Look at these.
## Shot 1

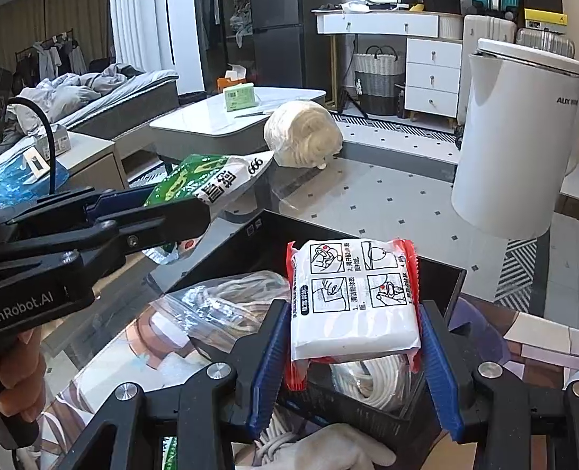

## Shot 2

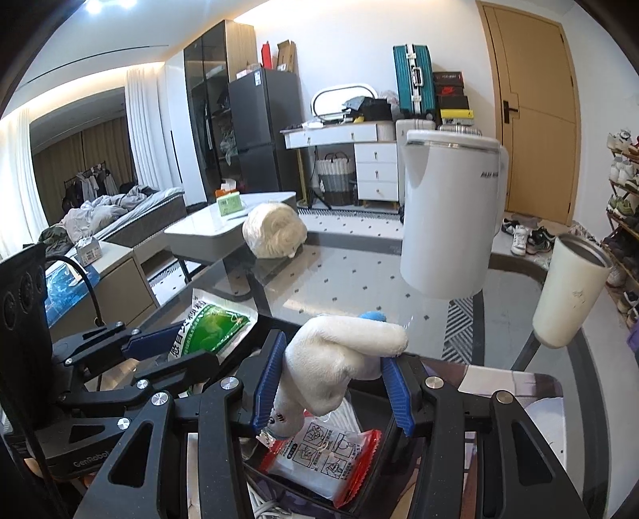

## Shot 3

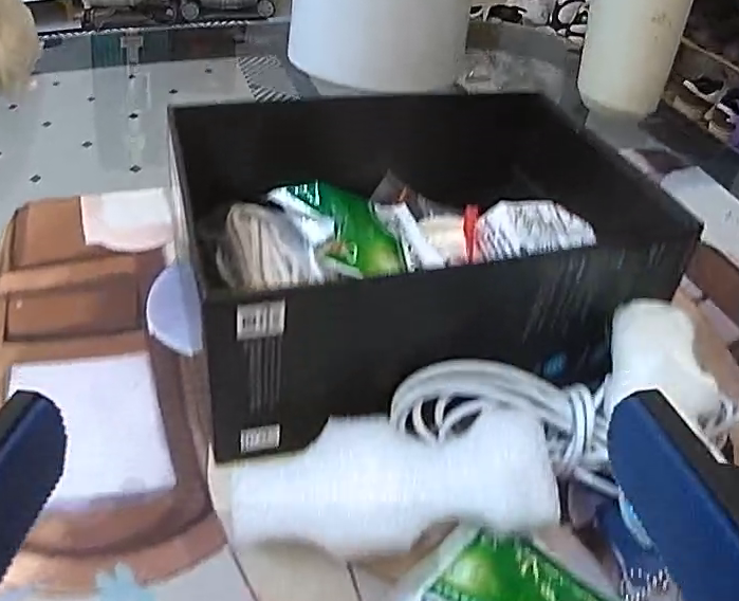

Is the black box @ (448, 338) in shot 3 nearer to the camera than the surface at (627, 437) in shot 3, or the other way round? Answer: the surface at (627, 437) in shot 3
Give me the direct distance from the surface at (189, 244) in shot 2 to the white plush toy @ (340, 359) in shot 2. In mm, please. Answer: 1178 mm
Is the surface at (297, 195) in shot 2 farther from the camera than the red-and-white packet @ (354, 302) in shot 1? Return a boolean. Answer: true
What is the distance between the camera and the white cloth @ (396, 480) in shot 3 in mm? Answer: 176 mm
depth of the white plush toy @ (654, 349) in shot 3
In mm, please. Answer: 200 mm
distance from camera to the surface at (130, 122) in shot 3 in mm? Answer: 385 mm
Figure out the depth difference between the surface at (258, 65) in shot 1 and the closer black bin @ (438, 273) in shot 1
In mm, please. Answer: 2153 mm
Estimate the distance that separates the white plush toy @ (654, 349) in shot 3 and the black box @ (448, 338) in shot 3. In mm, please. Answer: 70 mm
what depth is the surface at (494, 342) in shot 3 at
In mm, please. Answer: 208 mm
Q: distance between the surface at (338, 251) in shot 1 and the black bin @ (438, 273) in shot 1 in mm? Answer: 119 mm
